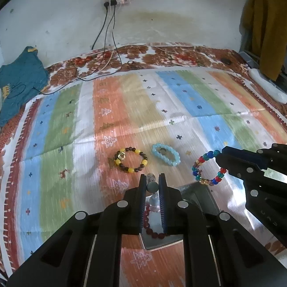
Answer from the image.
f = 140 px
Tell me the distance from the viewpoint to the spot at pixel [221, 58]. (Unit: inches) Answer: 31.3 in
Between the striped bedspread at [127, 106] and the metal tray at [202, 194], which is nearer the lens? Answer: the metal tray
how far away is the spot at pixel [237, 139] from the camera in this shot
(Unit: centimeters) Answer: 36.6 cm
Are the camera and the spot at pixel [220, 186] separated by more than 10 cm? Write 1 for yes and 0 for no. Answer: 1
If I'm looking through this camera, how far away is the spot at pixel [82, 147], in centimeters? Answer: 34.7 cm
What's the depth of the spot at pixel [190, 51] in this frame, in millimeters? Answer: 786 mm
